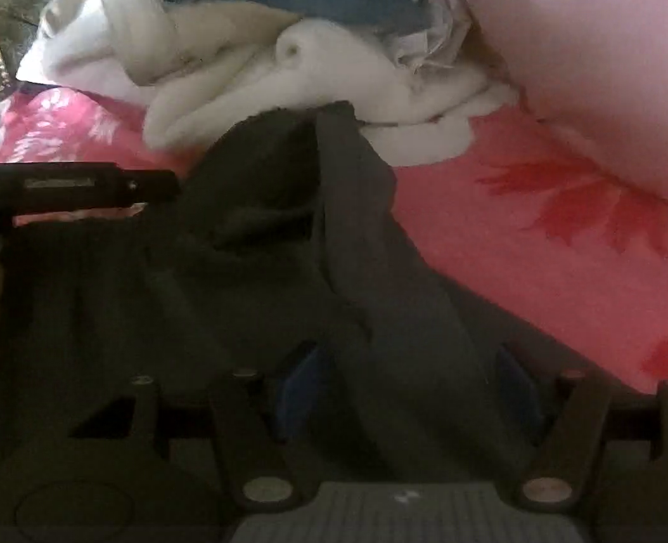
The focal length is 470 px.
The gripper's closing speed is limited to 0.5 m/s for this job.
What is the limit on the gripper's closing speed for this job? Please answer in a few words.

0.5 m/s

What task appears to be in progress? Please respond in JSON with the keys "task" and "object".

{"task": "handling or folding a garment", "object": "dark cloth garment"}

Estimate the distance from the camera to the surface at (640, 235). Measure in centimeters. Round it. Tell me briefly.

That's 23 centimetres.

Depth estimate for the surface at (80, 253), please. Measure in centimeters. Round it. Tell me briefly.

Depth: 24 centimetres.

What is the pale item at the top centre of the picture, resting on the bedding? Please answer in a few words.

A crumpled white, fluffy cloth

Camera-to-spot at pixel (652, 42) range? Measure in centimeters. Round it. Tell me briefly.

17 centimetres.

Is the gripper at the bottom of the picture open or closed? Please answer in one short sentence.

The gripper is open.

